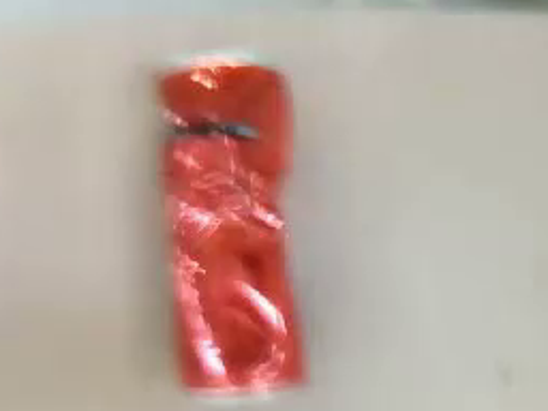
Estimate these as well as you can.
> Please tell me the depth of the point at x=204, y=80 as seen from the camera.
The depth is 29 cm.
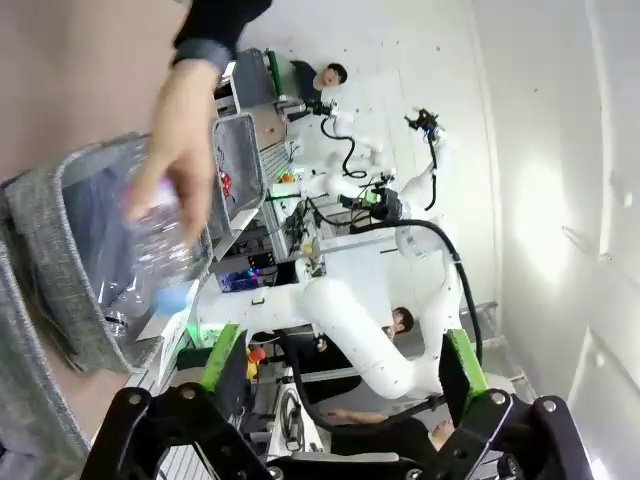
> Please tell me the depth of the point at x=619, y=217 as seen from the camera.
The depth is 160 cm.
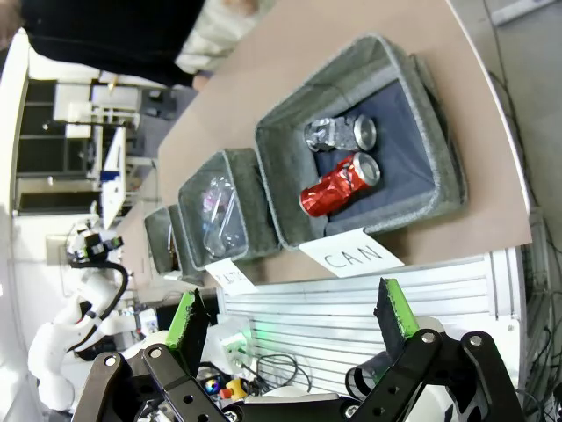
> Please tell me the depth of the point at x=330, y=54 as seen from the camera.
The depth is 51 cm.
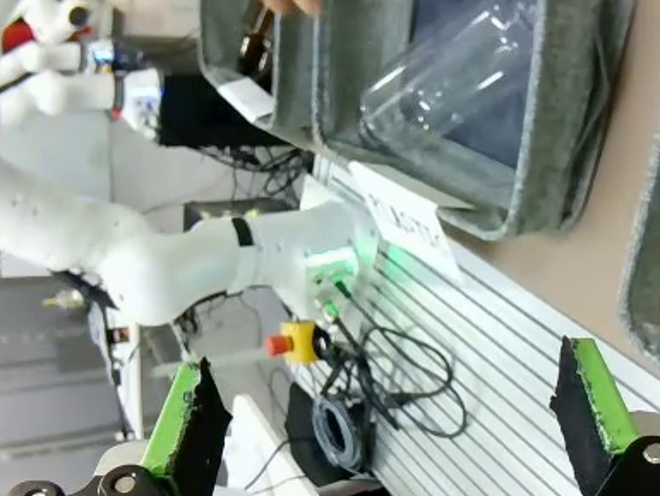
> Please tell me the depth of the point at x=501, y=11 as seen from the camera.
The depth is 50 cm.
